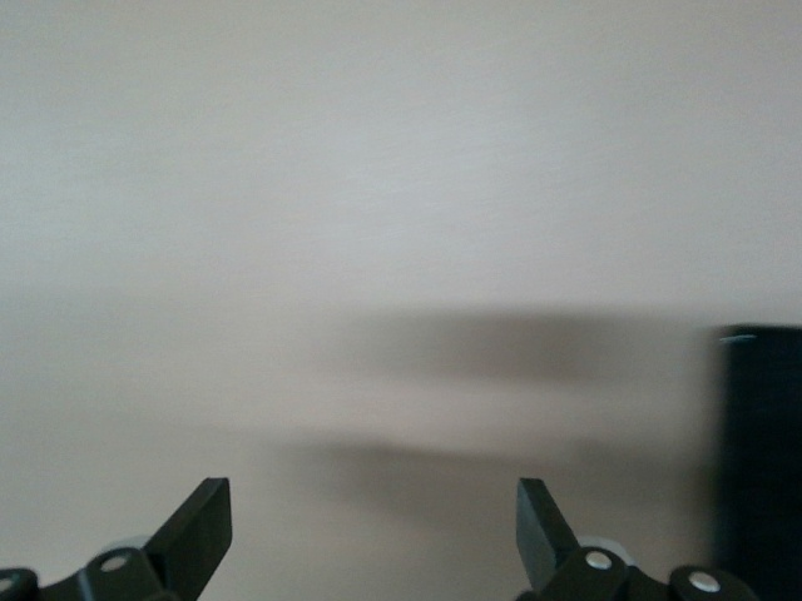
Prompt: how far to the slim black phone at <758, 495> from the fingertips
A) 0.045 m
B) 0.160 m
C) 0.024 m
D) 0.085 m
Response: B)

